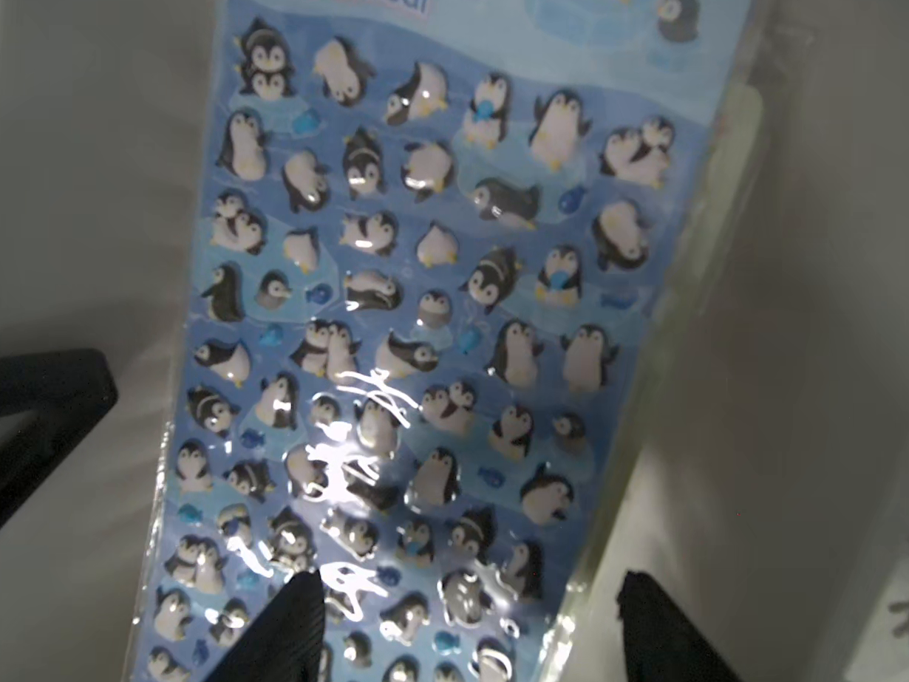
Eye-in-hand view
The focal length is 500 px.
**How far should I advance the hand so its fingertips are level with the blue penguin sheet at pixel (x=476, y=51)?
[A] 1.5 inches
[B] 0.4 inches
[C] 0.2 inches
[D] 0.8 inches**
A

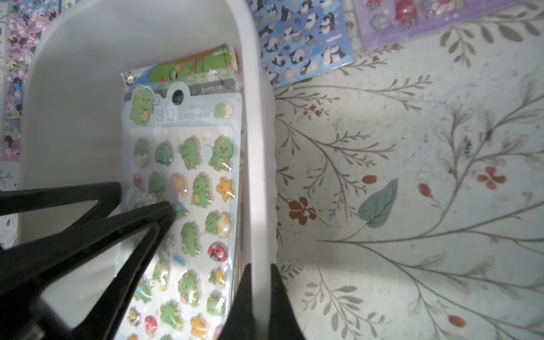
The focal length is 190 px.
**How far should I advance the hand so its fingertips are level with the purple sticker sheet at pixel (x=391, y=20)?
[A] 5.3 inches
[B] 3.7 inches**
B

